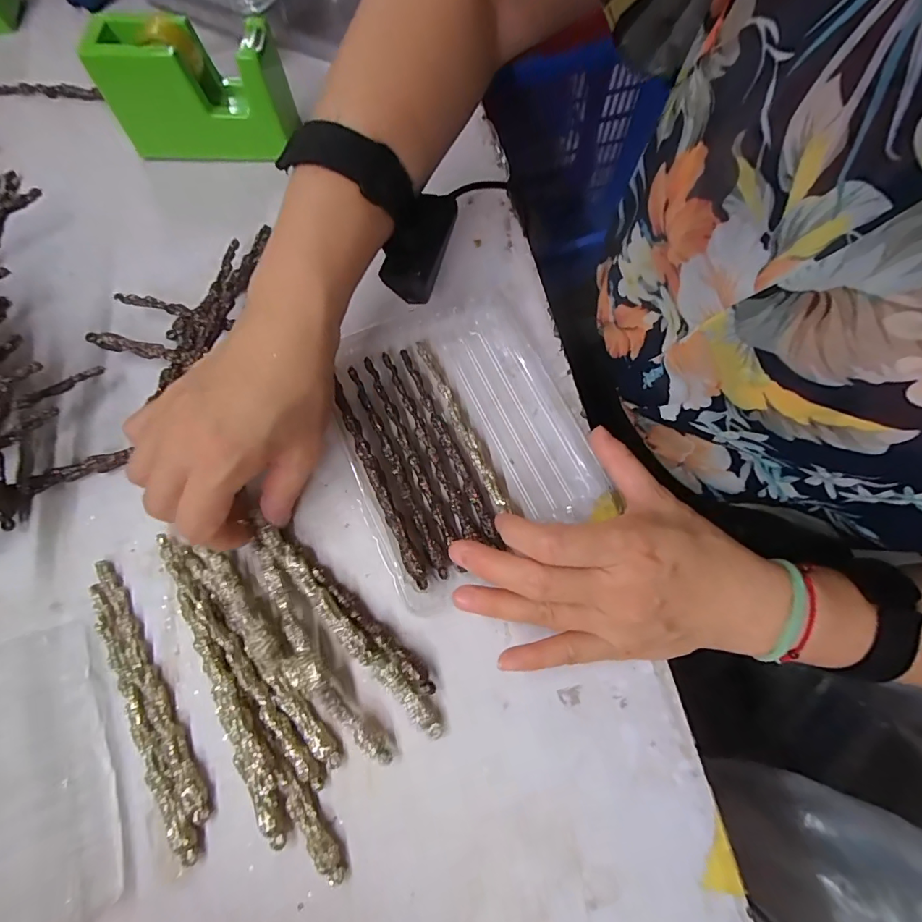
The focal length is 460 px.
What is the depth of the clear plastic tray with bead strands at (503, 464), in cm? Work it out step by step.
Edge pixels: (353, 335), (472, 583)
Physical size: about 18.1 cm
Size in the image = sqrt((472 - 353)^2 + (583 - 335)^2) = 275 px
Distance from the camera = focal length * physical size / size in the image = 460 * 18.1 / 275 = 30.3 cm
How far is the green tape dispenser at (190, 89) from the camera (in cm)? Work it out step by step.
Edge pixels: (95, 86), (290, 87)
Physical size: about 15.4 cm
Size in the image = sqrt((290 - 95)^2 + (87 - 86)^2) = 195 px
Distance from the camera = focal length * physical size / size in the image = 460 * 15.4 / 195 = 36.3 cm
